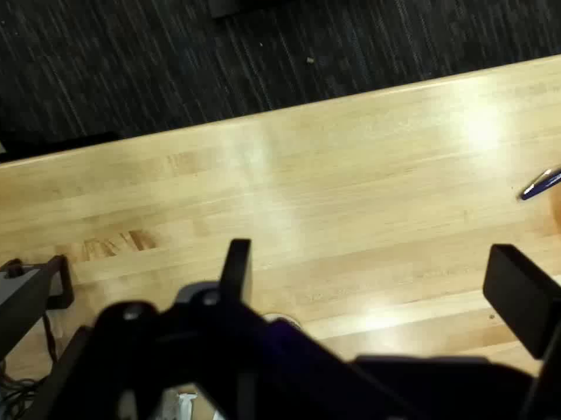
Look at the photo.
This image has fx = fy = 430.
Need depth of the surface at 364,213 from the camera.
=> The camera sees the surface at 364,213 at a depth of 51.1 cm.
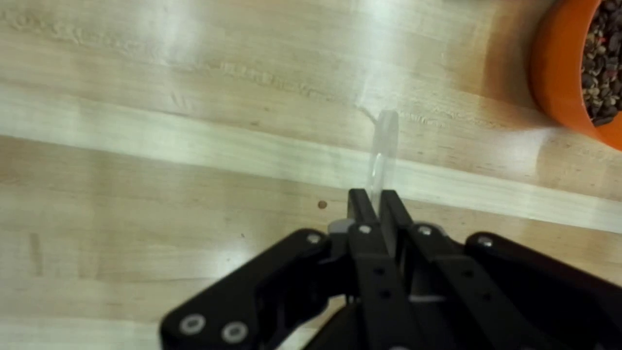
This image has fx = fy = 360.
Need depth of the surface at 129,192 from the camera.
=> The camera sees the surface at 129,192 at a depth of 20.4 cm.
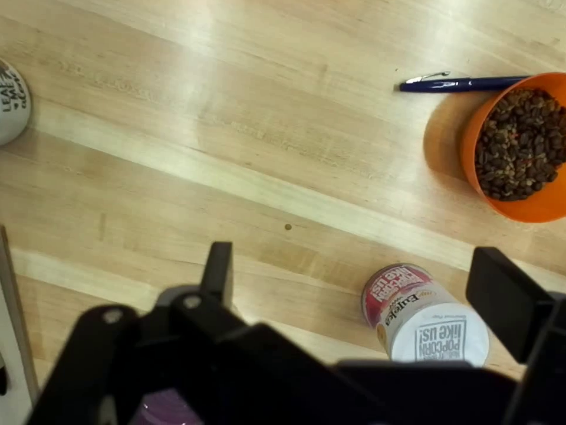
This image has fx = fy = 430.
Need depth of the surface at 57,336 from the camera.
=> The camera sees the surface at 57,336 at a depth of 40.3 cm.
